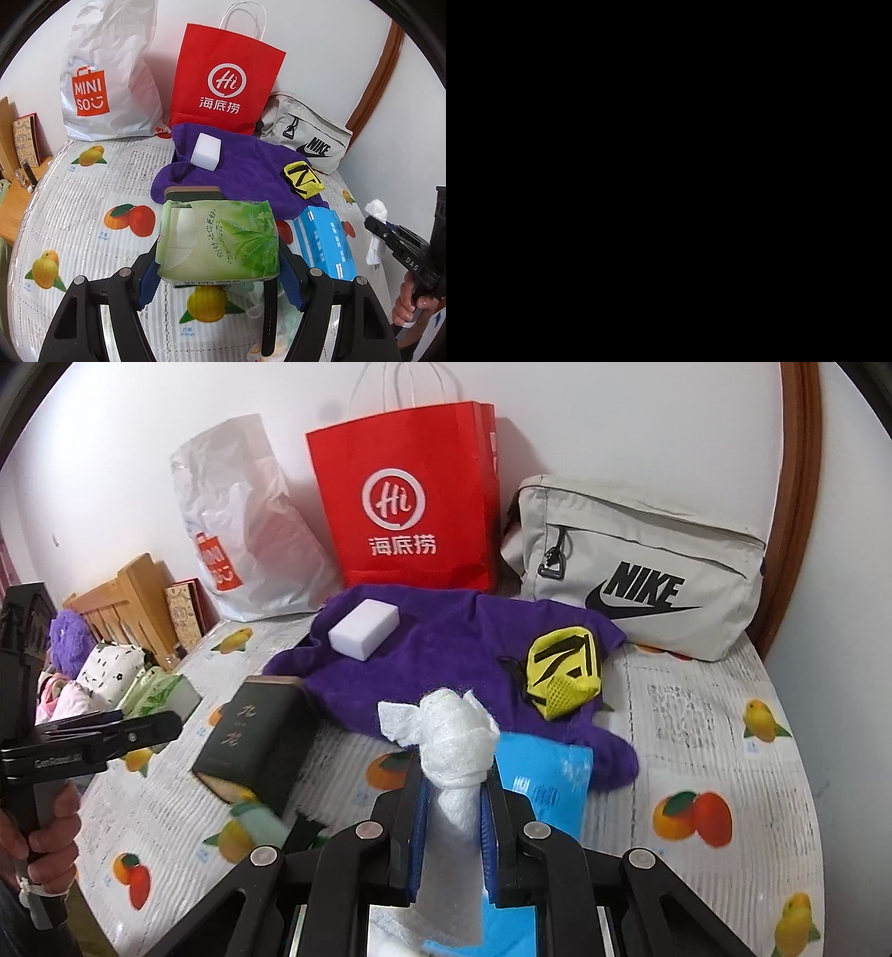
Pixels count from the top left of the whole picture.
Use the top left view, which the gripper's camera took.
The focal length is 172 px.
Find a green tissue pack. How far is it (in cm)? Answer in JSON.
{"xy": [220, 239], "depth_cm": 9.7}
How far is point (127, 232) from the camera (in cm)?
21.8
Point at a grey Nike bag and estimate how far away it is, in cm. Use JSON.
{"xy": [306, 136], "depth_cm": 41.7}
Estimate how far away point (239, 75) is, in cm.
31.0
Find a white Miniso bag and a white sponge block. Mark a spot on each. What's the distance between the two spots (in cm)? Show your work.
White Miniso bag: at (105, 78), depth: about 19.0 cm
White sponge block: at (206, 151), depth: about 32.2 cm
Gap across the image: about 20.2 cm
Depth gap = 32.2 - 19.0 = 13.2 cm
Distance = sqrt(gap across the image^2 + depth gap^2) = sqrt(20.2^2 + 13.2^2) = 24.1 cm
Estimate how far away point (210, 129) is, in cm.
38.7
